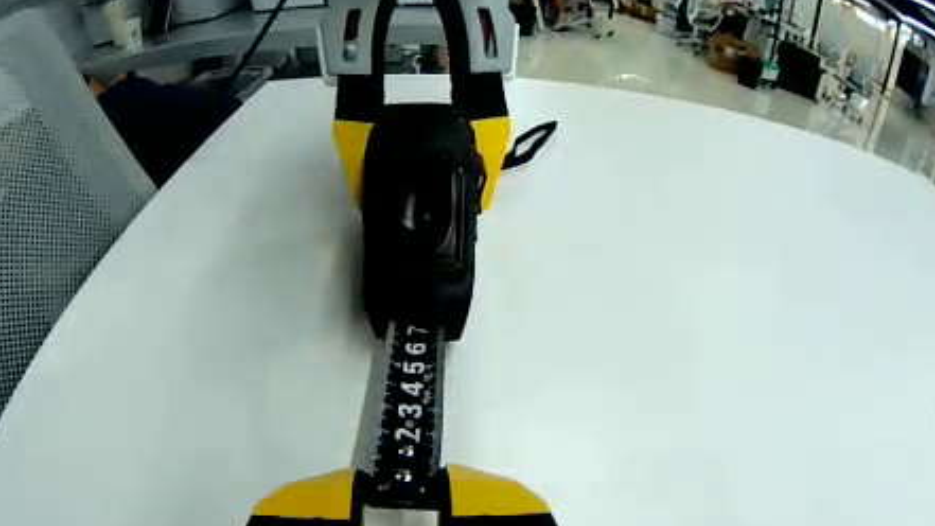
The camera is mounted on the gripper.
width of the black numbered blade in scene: 2.0 cm.
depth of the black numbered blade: 12.3 cm.
